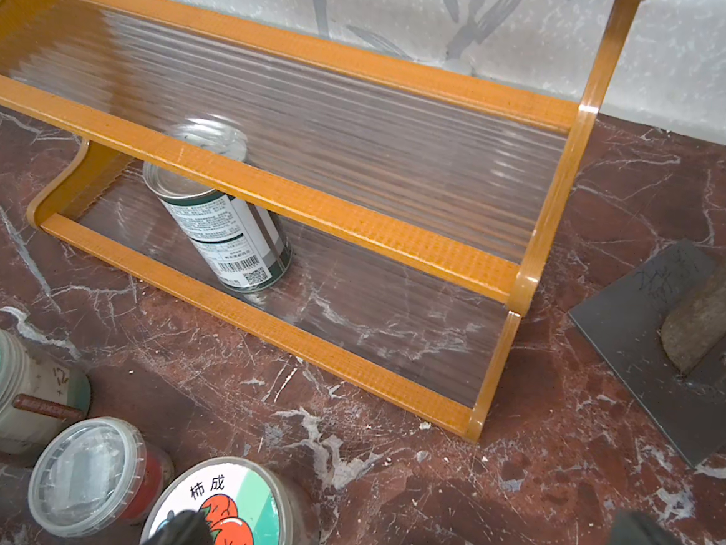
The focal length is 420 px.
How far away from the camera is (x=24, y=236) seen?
509 millimetres

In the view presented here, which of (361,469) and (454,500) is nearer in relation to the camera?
(454,500)

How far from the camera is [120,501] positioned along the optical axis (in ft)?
0.95

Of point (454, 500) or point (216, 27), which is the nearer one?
point (454, 500)

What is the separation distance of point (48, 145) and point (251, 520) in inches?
21.53

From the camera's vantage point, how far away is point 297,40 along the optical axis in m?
0.34

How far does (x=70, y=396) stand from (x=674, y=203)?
23.01 inches

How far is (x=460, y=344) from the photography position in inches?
14.34

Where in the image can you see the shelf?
[277,104]

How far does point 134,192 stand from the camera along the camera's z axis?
1.693 feet

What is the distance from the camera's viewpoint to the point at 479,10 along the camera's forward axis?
0.51 m

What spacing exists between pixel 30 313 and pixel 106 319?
8.3cm

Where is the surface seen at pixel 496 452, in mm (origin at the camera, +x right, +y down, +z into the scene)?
(106, 133, 317)

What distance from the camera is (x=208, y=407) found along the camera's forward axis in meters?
0.38

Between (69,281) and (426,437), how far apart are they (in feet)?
1.29

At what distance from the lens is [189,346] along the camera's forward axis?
0.41 metres

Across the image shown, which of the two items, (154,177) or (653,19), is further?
(653,19)

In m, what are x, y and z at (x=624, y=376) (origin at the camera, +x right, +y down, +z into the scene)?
(0.218, 0.081, 0.326)
